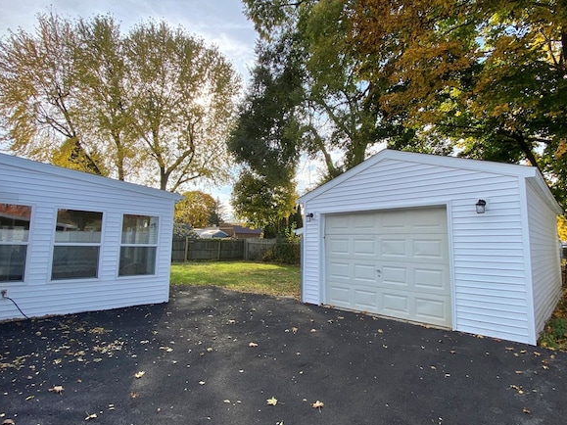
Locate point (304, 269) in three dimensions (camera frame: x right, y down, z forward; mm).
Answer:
(506, 1385, 7571)

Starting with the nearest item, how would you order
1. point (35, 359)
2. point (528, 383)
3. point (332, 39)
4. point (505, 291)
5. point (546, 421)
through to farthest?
point (546, 421) < point (528, 383) < point (35, 359) < point (505, 291) < point (332, 39)

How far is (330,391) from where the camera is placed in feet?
10.5

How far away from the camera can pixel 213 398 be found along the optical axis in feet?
9.99

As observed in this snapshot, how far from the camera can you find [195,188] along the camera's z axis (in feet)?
55.1

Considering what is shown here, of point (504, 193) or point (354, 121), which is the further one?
point (354, 121)

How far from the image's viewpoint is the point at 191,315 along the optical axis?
634 centimetres

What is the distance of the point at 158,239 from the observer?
7.53m

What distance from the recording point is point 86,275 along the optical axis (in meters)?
6.57

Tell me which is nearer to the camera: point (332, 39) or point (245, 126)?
point (332, 39)

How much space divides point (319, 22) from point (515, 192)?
9759 millimetres

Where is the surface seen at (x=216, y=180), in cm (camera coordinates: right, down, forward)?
(-341, -164, 1620)

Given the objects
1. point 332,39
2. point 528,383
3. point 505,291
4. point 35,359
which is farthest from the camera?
point 332,39

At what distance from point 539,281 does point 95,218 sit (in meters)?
8.63

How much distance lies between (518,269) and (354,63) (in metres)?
10.1

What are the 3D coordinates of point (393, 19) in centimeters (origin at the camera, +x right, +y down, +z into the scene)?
(306, -538, 860)

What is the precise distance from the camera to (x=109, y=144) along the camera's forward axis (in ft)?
48.2

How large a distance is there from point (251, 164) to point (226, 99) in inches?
149

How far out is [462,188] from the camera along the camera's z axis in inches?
210

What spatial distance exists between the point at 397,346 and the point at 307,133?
34.1 feet

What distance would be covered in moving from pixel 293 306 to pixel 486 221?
14.2ft

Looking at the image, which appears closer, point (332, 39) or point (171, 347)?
point (171, 347)

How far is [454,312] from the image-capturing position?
528 centimetres
